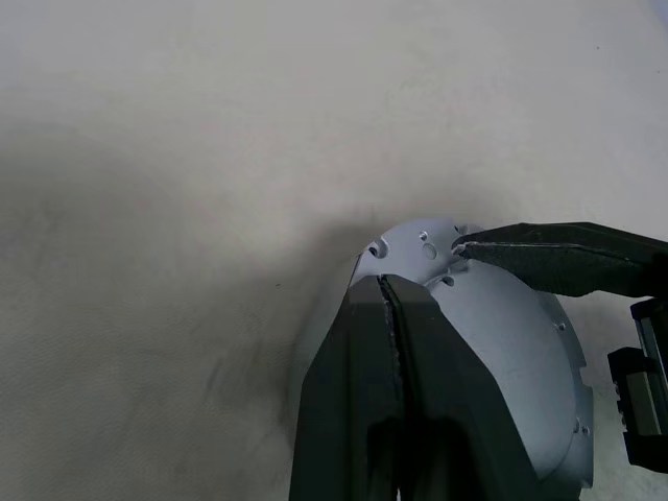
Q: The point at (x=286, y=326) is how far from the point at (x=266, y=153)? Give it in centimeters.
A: 6.4 cm
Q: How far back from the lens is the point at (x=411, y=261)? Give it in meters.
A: 0.125 m
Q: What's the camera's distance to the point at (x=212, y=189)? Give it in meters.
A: 0.136 m
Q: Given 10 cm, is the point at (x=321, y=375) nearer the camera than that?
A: yes
